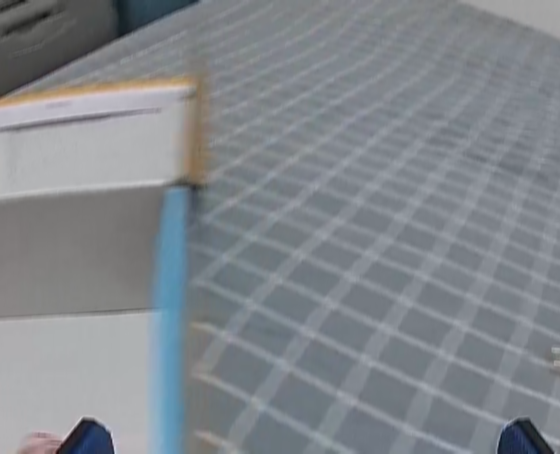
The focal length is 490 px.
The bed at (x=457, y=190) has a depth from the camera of 21 in.
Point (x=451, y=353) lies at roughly 14 in from the camera.
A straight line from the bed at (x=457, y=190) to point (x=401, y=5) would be 27 in long.
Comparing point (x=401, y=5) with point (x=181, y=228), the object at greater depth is point (x=401, y=5).
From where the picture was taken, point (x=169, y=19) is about 39 in away.
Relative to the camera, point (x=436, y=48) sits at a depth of 35 in.
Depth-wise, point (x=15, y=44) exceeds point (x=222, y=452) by 20 in.
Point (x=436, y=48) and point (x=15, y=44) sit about 32 in from each other.
